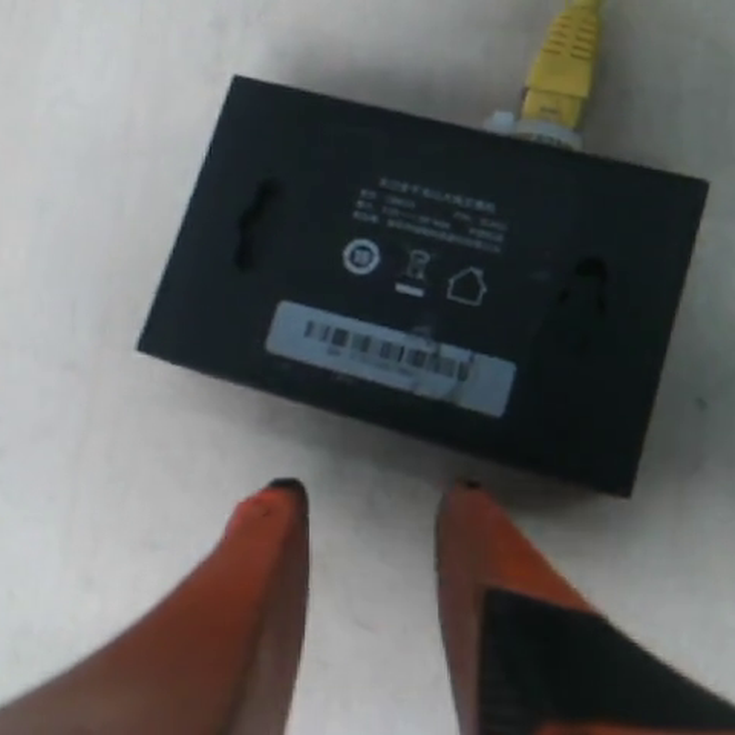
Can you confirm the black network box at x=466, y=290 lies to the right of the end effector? Yes.
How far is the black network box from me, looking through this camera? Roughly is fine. Approximately 12 cm.
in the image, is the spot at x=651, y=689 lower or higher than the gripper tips Lower.
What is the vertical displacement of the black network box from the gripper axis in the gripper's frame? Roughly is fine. 4 cm up.
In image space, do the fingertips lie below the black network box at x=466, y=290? Yes.
